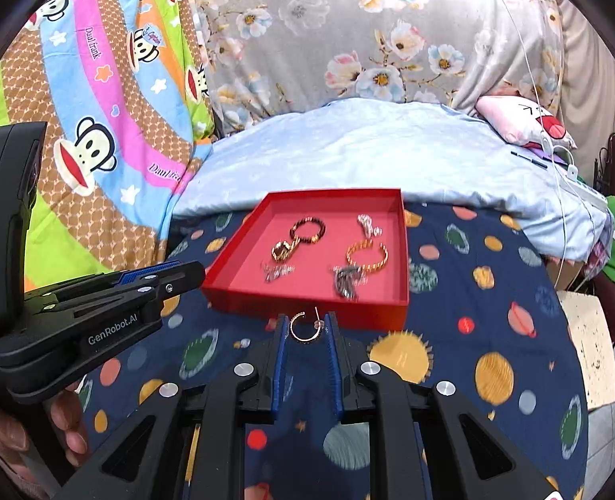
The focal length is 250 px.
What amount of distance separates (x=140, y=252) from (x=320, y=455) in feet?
1.680

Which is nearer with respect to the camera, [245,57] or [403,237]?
[403,237]

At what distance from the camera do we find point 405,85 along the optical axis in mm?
875

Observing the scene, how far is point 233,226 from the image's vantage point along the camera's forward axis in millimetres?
481

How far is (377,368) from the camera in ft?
0.247

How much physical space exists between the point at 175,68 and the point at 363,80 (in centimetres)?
80.4

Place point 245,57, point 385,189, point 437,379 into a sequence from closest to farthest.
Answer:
point 437,379 → point 385,189 → point 245,57

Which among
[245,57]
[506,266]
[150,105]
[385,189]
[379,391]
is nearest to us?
[379,391]

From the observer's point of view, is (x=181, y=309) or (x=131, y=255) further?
(x=131, y=255)

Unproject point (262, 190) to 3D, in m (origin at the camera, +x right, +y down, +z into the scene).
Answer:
(-0.094, -0.124, 0.500)

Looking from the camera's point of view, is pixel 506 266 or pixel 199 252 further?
pixel 199 252

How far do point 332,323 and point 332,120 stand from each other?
993 millimetres

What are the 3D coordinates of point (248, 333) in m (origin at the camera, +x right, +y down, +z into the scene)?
(-0.070, 0.097, 0.274)

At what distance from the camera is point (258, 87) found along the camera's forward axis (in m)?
0.998

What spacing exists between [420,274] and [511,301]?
134 millimetres

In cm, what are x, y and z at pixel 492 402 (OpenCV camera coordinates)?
(17.7, 14.2, 15.1)

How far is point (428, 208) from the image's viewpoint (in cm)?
39.8

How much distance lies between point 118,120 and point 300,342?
0.764 m

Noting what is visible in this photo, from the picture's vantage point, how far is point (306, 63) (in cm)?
88.5

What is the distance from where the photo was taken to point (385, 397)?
0.202ft

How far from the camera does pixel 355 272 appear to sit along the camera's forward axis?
305mm

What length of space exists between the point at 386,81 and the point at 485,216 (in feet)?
2.861

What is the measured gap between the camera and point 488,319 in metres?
0.222
